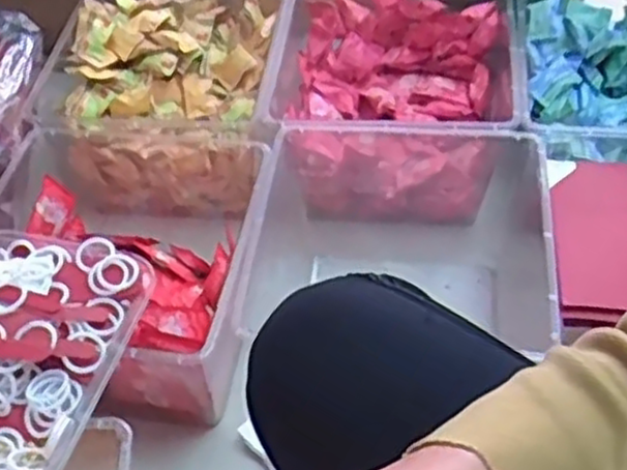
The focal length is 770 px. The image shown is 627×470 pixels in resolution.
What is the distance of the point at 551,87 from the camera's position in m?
1.025

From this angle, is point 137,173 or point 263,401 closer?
point 263,401

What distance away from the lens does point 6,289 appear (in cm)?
67.8

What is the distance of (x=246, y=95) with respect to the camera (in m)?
1.074

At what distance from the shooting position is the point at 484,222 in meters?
1.028

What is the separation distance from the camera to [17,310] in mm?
671

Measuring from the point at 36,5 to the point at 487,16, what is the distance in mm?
701

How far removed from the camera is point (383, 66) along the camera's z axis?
3.685 ft

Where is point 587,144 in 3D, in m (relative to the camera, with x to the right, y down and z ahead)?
(0.329, -0.108, 0.939)

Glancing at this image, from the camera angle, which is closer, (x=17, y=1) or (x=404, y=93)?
(x=404, y=93)

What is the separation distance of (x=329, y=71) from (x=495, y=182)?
0.290 m

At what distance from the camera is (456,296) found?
97.2cm

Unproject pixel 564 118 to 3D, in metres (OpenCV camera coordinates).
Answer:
(0.308, -0.142, 0.962)

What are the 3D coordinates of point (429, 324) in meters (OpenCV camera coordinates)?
(0.069, 0.054, 0.456)

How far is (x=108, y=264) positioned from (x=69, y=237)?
1.022ft

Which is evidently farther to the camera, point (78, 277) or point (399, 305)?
point (78, 277)

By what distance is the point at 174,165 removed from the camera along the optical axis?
1.023m

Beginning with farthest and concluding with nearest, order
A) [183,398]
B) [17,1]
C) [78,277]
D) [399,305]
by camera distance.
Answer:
[17,1]
[183,398]
[78,277]
[399,305]

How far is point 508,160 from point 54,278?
22.09 inches

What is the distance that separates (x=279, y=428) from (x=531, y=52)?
735mm

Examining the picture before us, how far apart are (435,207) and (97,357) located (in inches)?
20.78

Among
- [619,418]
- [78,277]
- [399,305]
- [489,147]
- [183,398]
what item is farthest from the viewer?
[489,147]

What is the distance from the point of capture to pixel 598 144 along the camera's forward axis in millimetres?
982
